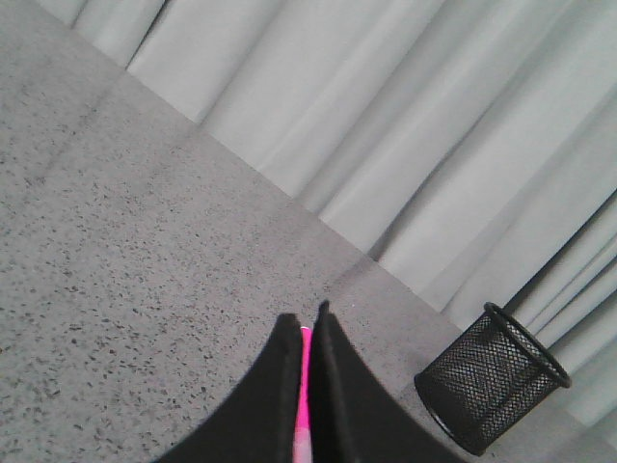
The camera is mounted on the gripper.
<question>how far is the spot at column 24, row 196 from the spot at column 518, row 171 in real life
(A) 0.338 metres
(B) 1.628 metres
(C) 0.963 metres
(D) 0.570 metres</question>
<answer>D</answer>
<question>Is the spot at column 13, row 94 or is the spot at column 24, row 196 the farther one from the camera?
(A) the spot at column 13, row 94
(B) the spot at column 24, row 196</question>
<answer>A</answer>
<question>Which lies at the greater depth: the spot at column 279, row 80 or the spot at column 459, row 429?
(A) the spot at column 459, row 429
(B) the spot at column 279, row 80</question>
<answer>B</answer>
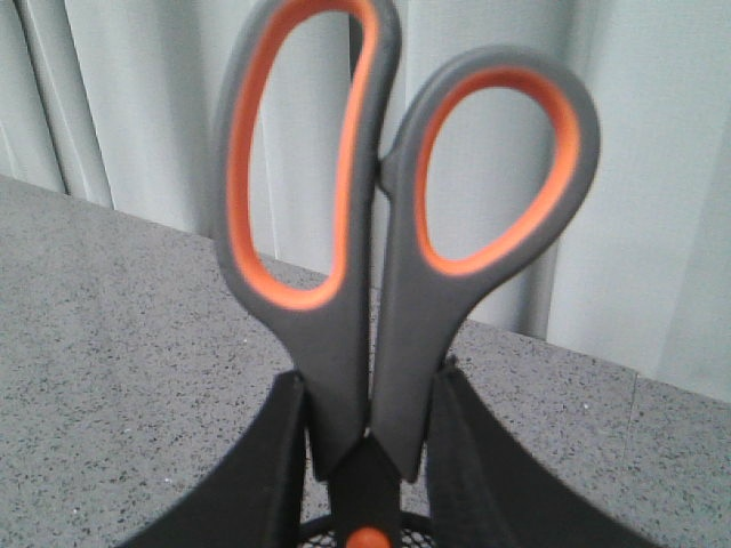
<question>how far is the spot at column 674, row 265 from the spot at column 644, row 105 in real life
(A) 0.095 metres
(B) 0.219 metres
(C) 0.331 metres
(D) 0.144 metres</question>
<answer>A</answer>
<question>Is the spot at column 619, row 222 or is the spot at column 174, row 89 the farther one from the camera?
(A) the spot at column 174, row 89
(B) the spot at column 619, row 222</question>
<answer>A</answer>
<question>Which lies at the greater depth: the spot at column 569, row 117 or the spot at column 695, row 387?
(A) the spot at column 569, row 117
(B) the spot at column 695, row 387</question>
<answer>B</answer>
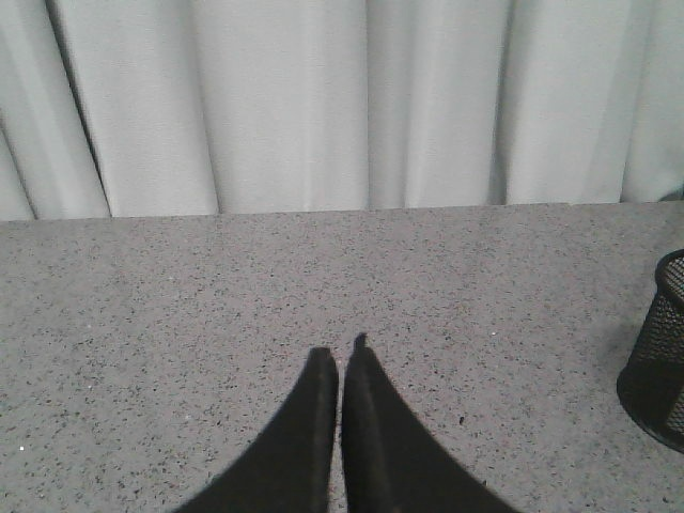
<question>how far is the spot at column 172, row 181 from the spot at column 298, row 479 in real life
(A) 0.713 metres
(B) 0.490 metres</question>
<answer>B</answer>
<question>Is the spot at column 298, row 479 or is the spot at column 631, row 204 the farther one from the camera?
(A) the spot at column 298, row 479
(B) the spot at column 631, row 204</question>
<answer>B</answer>
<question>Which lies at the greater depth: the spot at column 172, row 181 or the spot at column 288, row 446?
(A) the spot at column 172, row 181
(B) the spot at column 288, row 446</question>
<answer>A</answer>
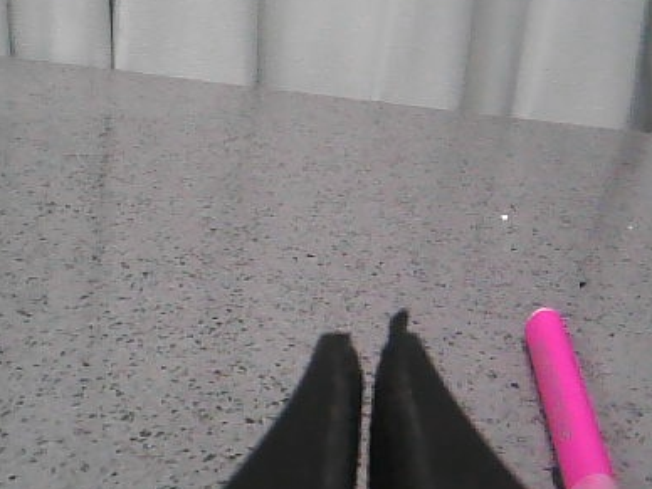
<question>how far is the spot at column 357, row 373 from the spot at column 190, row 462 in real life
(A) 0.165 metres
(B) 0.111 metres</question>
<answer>A</answer>
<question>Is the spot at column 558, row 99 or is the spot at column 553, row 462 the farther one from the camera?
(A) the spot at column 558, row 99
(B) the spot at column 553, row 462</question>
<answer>A</answer>
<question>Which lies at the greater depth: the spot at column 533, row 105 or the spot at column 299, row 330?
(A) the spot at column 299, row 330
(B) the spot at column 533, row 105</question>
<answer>B</answer>
